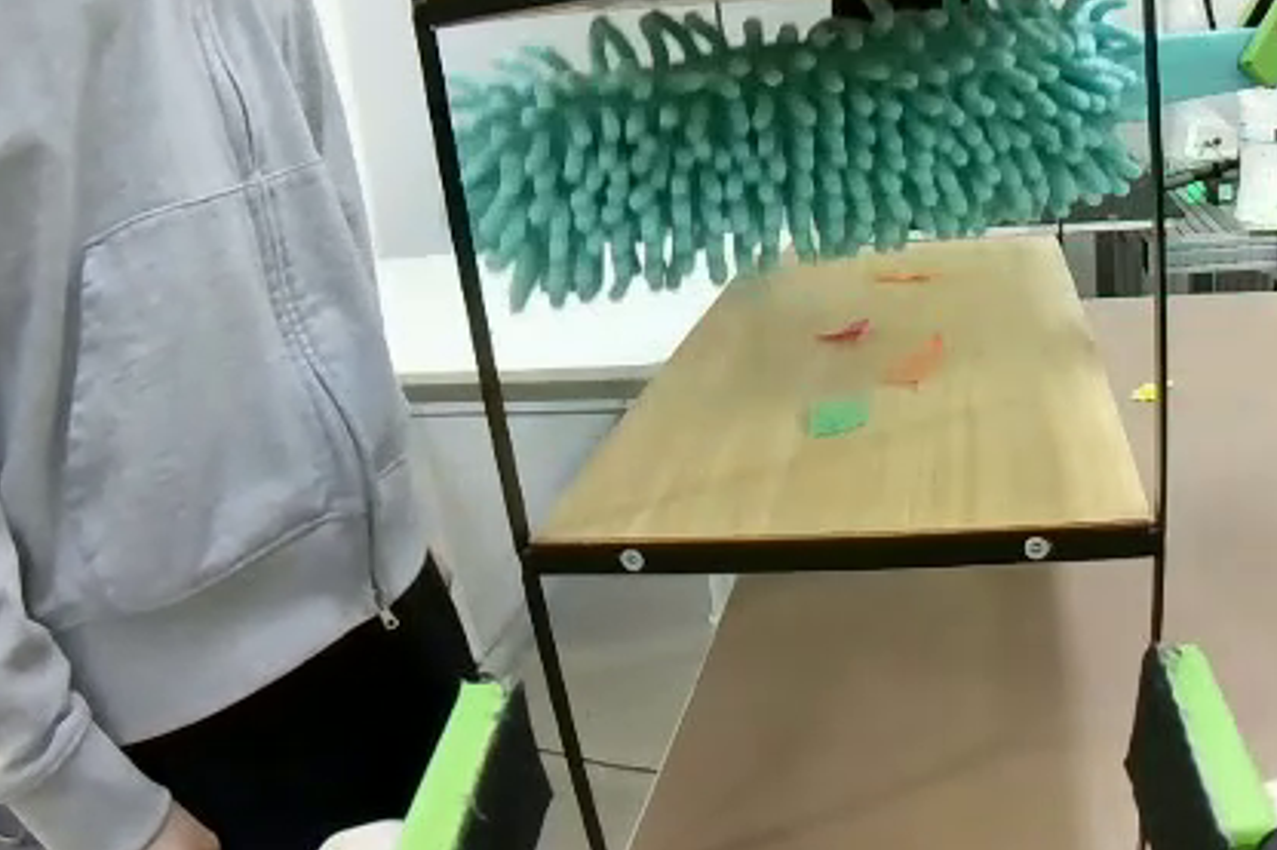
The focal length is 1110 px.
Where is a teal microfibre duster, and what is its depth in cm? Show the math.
Position in the image: (796, 142)
Endpoints: (787, 27), (817, 255)
Size in pixels = √((817 - 787)² + (255 - 27)²) = 230 px
Real size ≈ 8.3 cm
Depth = focal length × real size / size in pixels = 1110 × 8.3 / 230 = 40.1 cm
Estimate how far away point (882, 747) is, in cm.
47.7
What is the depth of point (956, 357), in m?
0.475
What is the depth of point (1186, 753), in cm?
11.6
